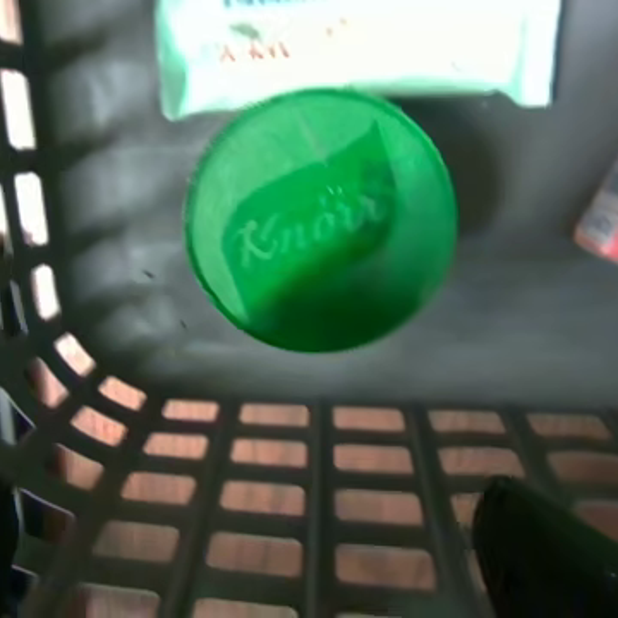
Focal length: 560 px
Reading the picture as a north-up map, is the round green lid further north than the white-and-green packet seen at column 356, row 50?
1) no 2) yes
1
If this photo were rotated 180 degrees, which would then sit nearer the top edge, the white-and-green packet seen at column 356, row 50 or the round green lid?
1) the white-and-green packet 2) the round green lid
2
